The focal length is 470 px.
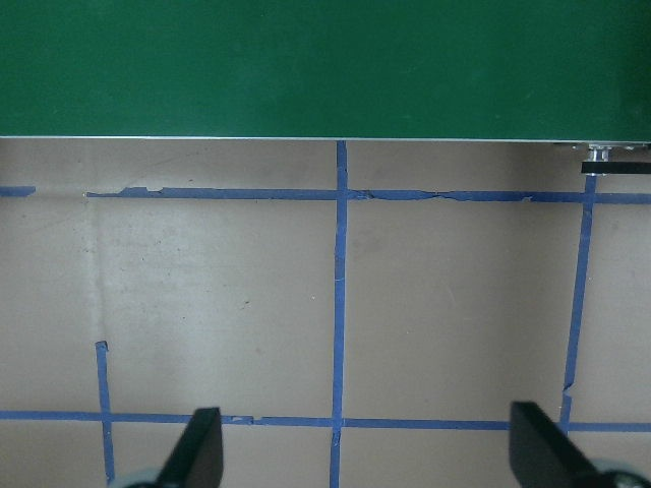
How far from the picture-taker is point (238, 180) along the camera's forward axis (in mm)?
461

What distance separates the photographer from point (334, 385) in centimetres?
49.7

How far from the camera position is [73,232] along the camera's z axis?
0.473 m

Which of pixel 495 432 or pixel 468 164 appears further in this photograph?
pixel 495 432

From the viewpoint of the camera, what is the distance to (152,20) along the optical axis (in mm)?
370

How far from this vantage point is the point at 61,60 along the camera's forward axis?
0.377 m

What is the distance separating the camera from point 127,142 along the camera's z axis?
456mm

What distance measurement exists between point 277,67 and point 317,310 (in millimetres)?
238

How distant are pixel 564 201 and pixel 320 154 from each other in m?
0.242

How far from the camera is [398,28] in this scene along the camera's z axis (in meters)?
0.367

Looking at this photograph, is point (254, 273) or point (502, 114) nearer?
point (502, 114)

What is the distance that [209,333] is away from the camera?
1.605 feet

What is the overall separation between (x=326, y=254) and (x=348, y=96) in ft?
0.535

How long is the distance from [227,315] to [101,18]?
0.943 feet

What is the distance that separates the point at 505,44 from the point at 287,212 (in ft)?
0.788

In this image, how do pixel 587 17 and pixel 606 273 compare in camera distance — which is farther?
pixel 606 273

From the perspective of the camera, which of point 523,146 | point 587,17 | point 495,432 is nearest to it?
point 587,17

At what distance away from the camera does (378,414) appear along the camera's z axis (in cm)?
50.1

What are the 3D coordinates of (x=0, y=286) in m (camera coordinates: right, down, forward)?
(-0.340, 0.044, 0.484)

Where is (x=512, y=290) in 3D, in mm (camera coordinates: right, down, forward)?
(185, 48, 476)

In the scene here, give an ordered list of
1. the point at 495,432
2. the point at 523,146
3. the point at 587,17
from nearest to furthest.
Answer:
the point at 587,17
the point at 523,146
the point at 495,432

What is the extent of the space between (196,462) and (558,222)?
43.8 cm

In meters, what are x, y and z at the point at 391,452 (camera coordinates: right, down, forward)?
(0.066, 0.227, 0.508)
